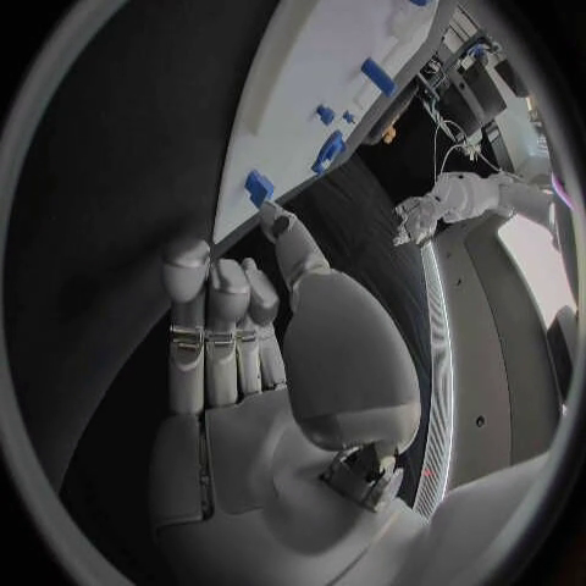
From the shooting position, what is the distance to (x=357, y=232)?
49.68 inches

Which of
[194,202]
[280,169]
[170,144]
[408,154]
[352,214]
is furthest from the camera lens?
[408,154]

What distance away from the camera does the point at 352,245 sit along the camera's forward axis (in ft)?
3.77

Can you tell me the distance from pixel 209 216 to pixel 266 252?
2.115ft

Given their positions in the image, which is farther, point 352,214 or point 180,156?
point 352,214

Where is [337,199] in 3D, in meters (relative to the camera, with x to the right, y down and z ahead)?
(0.426, -0.644, 1.299)

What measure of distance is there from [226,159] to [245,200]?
68mm

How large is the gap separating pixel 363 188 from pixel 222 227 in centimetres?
211.8

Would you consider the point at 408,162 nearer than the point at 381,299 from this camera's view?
No

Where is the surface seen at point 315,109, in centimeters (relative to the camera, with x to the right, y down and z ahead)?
(2.4, -12.8, 10.8)

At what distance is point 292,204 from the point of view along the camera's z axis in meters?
0.96

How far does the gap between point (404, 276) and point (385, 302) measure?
2.258 ft

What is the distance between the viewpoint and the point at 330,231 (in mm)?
1069

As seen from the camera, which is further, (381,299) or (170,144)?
(381,299)

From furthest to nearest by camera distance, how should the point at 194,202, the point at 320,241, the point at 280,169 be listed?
the point at 320,241 > the point at 280,169 > the point at 194,202

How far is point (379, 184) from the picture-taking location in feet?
7.64

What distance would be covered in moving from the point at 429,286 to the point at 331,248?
6.831 feet

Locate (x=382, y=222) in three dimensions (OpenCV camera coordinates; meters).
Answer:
(1.116, -0.661, 1.691)

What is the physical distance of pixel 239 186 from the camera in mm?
136

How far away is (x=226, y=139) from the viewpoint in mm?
88

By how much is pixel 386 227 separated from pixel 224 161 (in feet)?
6.82

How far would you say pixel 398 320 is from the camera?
1.17 metres

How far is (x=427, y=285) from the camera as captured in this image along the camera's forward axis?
1.97 m
